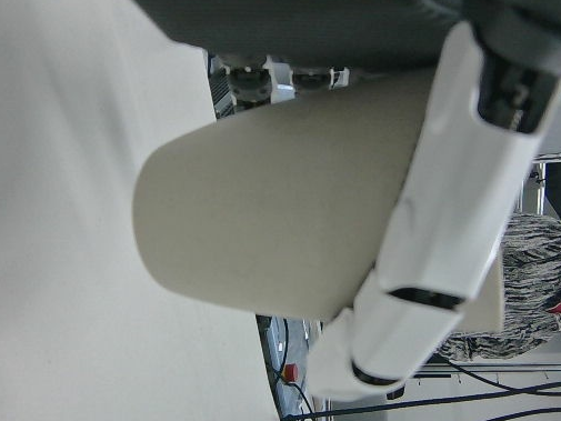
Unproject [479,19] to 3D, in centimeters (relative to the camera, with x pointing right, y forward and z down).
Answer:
(3.4, 8.6, -3.3)

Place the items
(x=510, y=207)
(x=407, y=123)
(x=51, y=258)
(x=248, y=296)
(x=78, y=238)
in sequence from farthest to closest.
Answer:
(x=78, y=238), (x=51, y=258), (x=248, y=296), (x=407, y=123), (x=510, y=207)

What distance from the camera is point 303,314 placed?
0.14 meters

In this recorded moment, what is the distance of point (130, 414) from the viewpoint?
12.32 inches

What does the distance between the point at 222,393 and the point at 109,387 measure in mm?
181

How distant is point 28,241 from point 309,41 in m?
0.18

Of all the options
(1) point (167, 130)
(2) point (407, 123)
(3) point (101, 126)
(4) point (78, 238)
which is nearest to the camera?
(2) point (407, 123)

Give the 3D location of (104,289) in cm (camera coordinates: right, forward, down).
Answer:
(-9.8, 29.4, 4.4)

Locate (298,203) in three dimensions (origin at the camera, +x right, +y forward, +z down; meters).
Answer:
(0.005, 0.132, -0.002)

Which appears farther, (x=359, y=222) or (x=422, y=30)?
(x=359, y=222)

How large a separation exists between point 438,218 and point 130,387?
268 millimetres

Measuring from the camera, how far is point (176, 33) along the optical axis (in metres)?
0.12

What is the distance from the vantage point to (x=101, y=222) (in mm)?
293

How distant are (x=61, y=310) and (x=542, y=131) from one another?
0.775 ft

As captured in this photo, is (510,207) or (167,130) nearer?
(510,207)

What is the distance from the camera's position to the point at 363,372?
0.413 ft

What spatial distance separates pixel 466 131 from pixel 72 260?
22.8 cm

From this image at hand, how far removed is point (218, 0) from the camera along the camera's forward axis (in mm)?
101

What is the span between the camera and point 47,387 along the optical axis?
0.805 feet

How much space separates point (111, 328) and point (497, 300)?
0.23 m

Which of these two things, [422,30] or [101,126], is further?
[101,126]

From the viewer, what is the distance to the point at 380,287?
0.11 meters

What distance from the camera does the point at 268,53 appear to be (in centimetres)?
11.7
